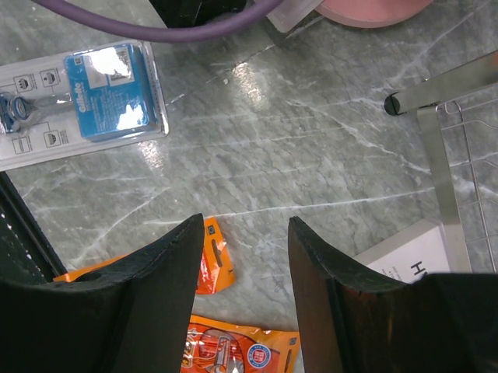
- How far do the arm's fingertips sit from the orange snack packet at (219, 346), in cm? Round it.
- I'd put it at 24cm.
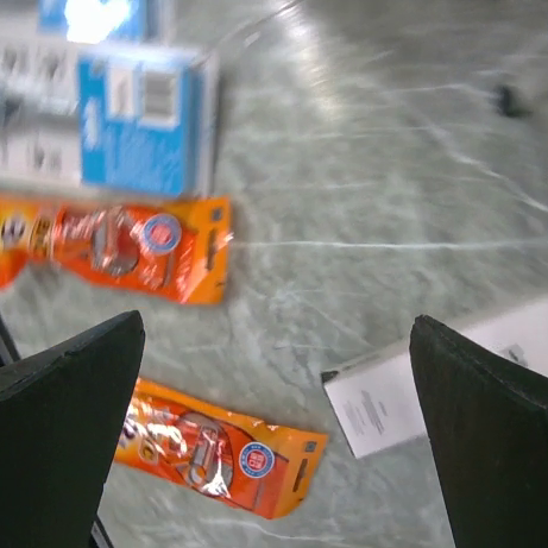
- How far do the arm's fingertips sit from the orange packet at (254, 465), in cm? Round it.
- I'd put it at 22cm.
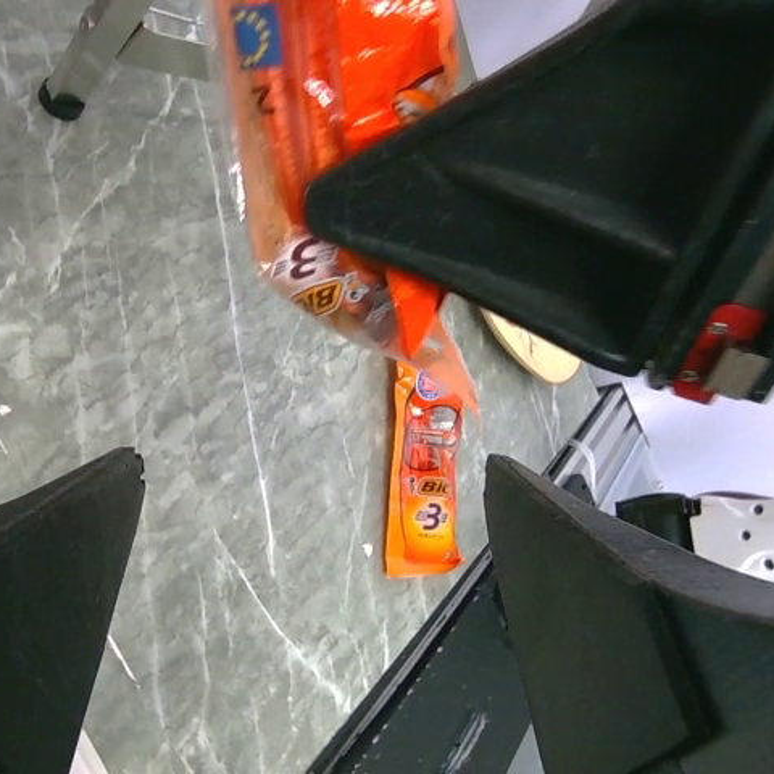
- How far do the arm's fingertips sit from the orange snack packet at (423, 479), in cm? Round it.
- I'd put it at 32cm.
